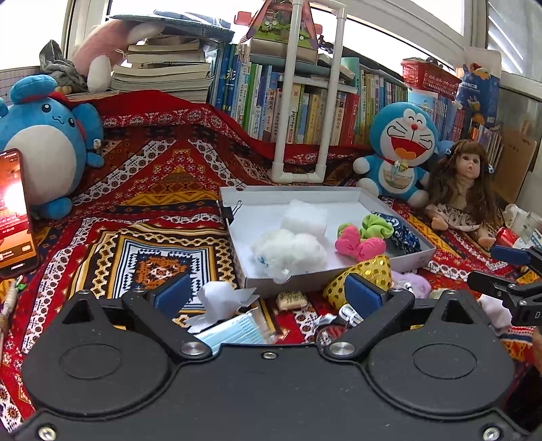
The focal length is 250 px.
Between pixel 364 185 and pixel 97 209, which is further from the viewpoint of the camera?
pixel 364 185

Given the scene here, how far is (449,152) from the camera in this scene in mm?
493

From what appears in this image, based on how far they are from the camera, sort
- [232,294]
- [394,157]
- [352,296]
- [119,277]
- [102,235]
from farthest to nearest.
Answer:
[394,157] > [102,235] > [119,277] > [232,294] > [352,296]

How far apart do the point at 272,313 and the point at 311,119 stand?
1.599ft

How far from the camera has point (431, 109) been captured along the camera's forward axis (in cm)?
61.7

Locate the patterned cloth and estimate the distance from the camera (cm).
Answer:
(142, 216), 37.2 cm

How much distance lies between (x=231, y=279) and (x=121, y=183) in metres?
0.306

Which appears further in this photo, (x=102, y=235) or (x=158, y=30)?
(x=158, y=30)

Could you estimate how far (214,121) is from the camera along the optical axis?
0.457 meters

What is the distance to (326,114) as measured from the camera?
542 millimetres

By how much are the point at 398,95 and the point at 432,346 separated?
774 millimetres

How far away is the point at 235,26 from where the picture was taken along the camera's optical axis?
529 mm

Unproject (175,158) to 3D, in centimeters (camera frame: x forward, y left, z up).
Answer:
(45.9, 18.2, 10.6)

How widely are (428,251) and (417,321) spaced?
30.3 centimetres

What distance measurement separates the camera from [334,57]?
0.486 metres

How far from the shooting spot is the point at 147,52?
38.2 centimetres

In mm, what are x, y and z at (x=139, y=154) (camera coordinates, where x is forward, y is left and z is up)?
(433, 251, 114)

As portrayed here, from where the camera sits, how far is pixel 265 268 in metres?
0.276
